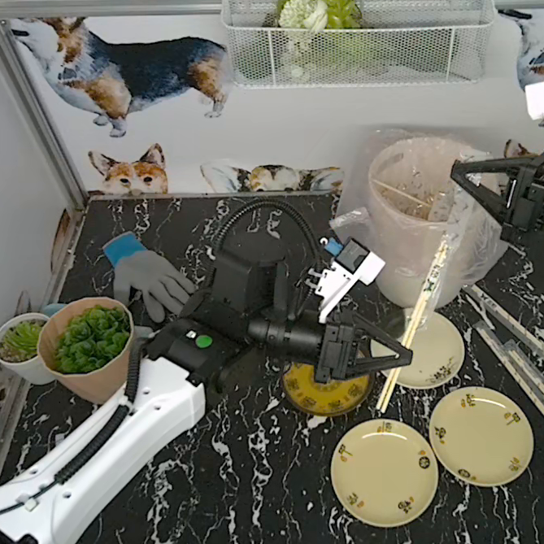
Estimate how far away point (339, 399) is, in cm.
94.8
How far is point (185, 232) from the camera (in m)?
1.185
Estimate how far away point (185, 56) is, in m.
1.051
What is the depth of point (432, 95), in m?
1.129
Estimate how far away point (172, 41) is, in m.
1.025
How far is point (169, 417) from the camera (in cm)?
51.6
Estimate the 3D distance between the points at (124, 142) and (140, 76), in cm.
16.5
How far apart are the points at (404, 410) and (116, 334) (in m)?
0.449
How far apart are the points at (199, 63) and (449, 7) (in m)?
0.435
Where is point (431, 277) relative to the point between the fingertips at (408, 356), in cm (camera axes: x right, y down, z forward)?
2.3, -8.6, -0.9
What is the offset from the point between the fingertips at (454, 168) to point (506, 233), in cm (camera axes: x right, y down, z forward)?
3.6, 6.6, -5.7
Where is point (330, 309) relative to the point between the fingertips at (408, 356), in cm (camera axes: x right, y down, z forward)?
-8.4, -5.4, -3.0
